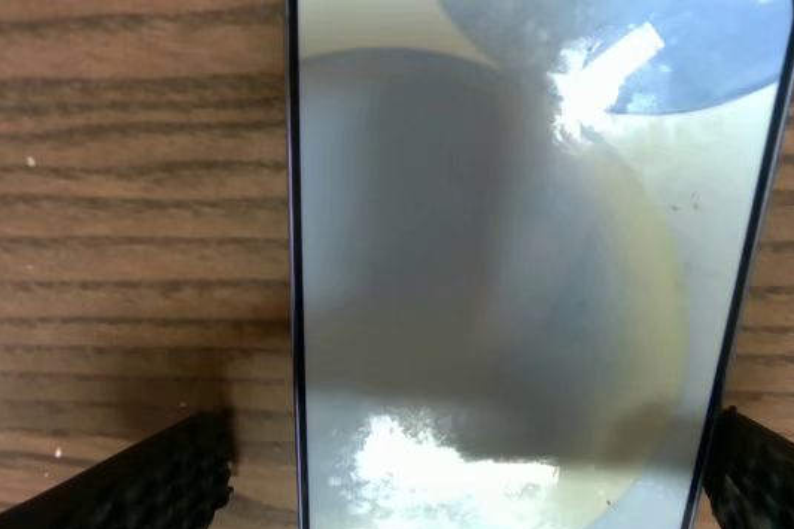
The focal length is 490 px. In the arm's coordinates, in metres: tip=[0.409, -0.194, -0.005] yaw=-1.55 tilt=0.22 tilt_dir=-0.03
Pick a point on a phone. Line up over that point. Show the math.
Phone: pixel (535, 139)
Going straight down, the gripper lands at: (447, 440)
Offset right in the image ≈ 0.012 m
Offset up in the image ≈ 0.058 m
Image right, in the arm's axes = (cos(yaw), sin(yaw)) = (cos(-1.55), sin(-1.55)) = (0.021, -1.000)
Image up, in the arm's axes = (-sin(yaw), cos(yaw)) = (1.000, 0.021)
Move = offset right · image right + offset up · image up = 0.012 · (0.021, -1.000) + 0.058 · (1.000, 0.021) = (0.058, -0.011) m
Target = tip + move = (0.409, -0.194) + (0.058, -0.011) = (0.467, -0.205) m
Length of the move = √(0.058² + (-0.011)²) = 0.059 m
Lined up to begin with (within 0.02 m)? 0.059 ≥ 0.02, so no
